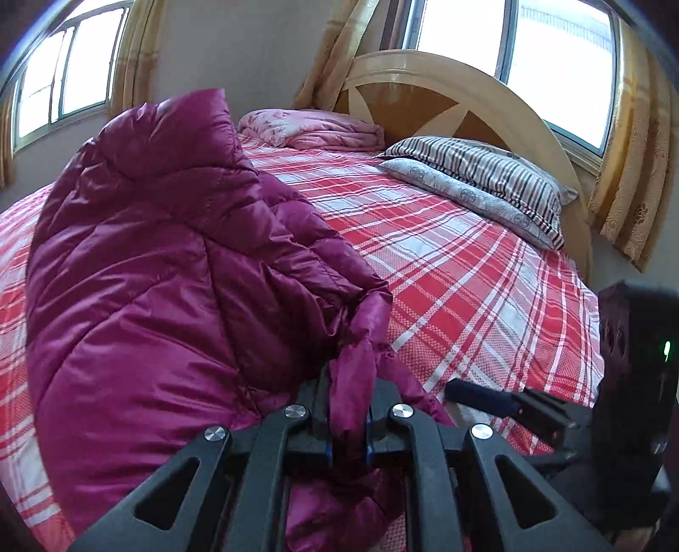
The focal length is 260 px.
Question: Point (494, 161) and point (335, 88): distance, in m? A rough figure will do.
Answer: About 1.00 m, straight-line.

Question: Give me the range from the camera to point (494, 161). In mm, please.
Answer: Maybe 568 mm.

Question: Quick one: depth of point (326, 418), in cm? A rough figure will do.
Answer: About 8 cm.

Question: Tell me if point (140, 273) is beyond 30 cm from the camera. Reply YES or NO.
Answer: NO.

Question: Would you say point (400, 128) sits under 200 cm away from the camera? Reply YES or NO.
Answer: YES.

